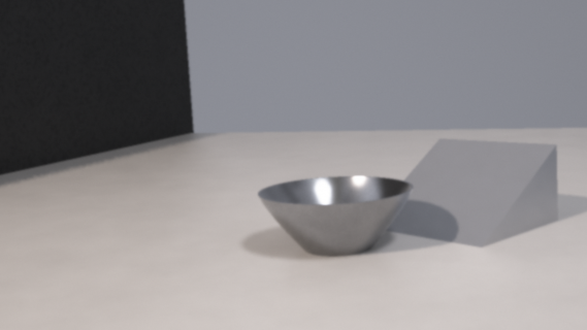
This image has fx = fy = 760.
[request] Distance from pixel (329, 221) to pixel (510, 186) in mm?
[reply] 151
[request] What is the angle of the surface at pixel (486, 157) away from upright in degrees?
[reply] 60
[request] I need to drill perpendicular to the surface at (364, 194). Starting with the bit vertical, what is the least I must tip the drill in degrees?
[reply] 56
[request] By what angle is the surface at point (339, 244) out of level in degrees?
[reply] 50
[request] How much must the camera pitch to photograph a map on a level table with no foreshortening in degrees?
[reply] 82
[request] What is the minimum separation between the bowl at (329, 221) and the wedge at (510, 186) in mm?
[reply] 25
